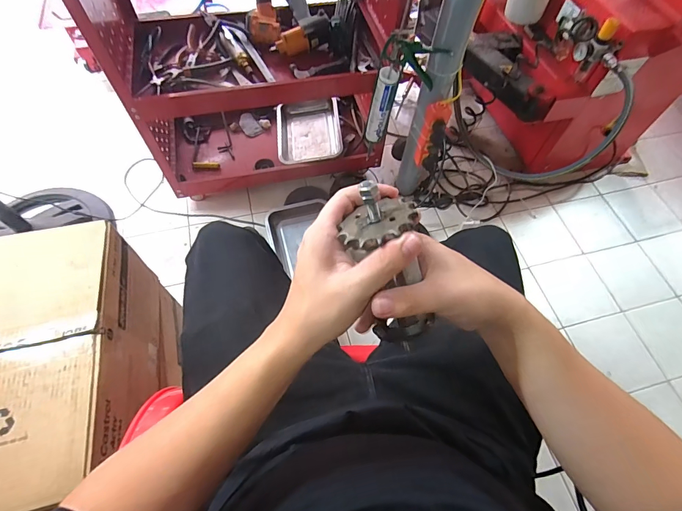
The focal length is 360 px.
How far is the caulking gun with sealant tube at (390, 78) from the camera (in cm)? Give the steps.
Opposite edges: (422, 44), (369, 149)
True span ≈ 30.8 cm
Apparent span = √((422 − 369)² + (149 − 44)²) = 118 px
Distance = focal length × true span ÷ apparent span = 360 × 30.8 ÷ 118 = 94.0 cm
